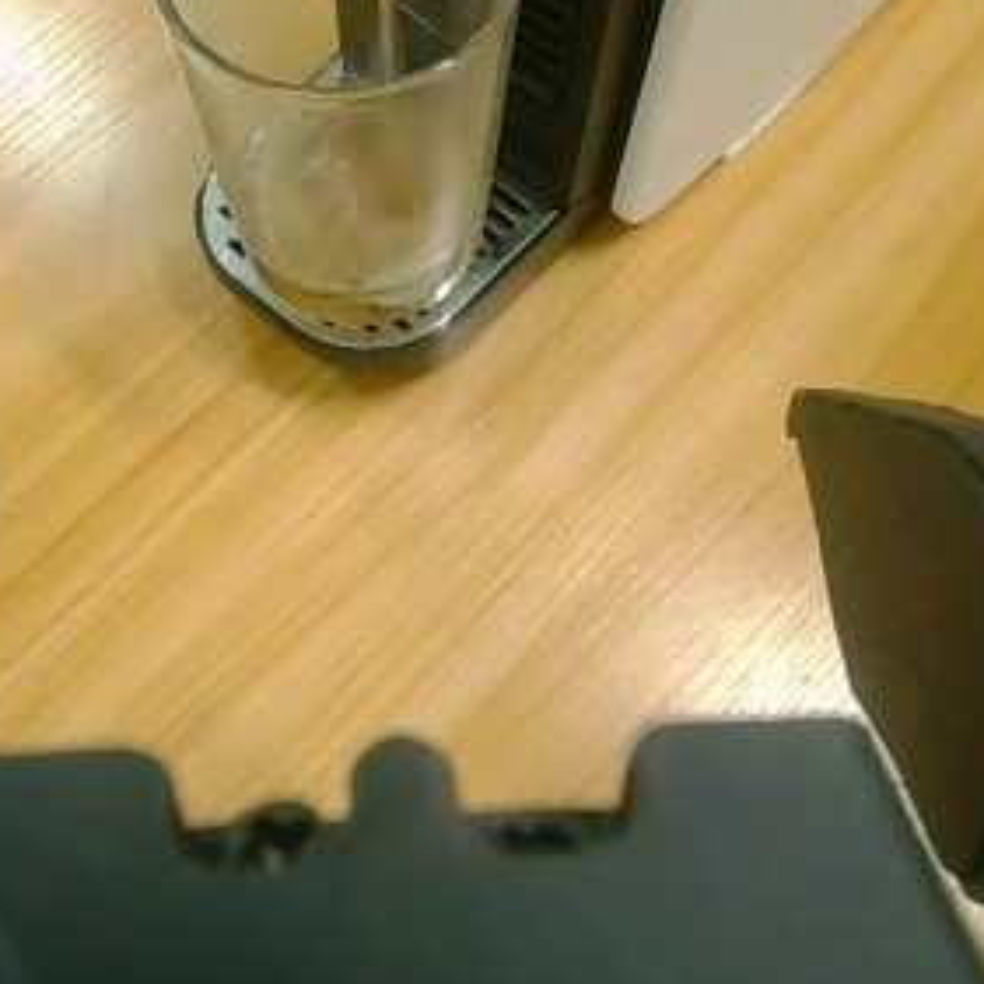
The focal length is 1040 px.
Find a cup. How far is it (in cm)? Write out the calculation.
Pixel: (337, 197)
Opposite edges: (174, 38), (502, 93)
Apparent size = √((502 - 174)² + (93 - 38)²) = 333 px
Physical size ≈ 6.5 cm
Distance = focal length × physical size / apparent size = 1040 × 6.5 / 333 = 20.3 cm
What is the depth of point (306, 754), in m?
0.25
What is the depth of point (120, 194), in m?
0.32
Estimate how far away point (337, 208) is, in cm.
22.6
